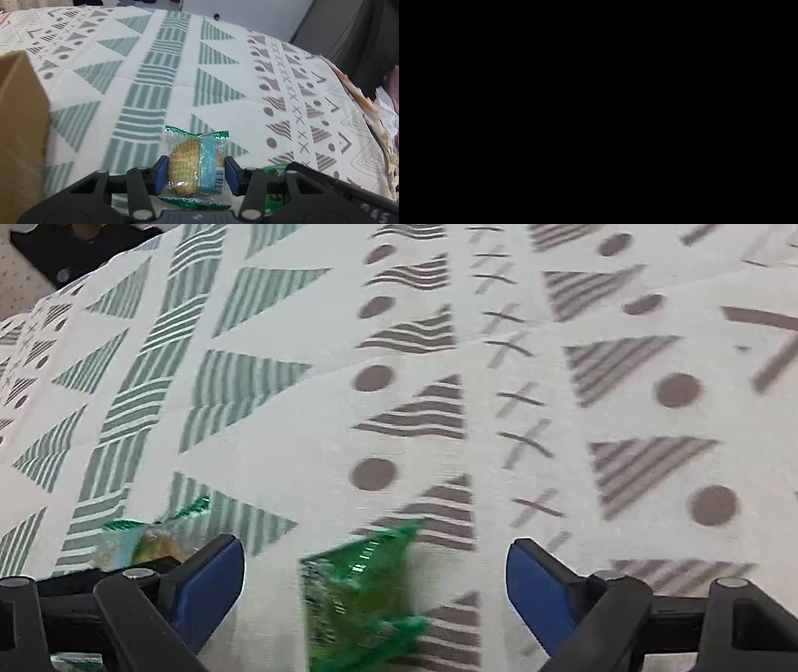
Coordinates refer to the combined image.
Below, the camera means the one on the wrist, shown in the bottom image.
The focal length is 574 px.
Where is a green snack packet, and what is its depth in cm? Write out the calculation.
Location: (359, 596)
Edge pixels: (305, 613), (408, 605)
Size in pixels = √((408 - 305)² + (613 - 605)²) = 103 px
Real size ≈ 3.2 cm
Distance = focal length · real size / size in pixels = 574 · 3.2 / 103 = 17.8 cm
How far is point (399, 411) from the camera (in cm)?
24.2
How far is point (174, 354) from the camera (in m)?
0.348
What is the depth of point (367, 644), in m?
0.159
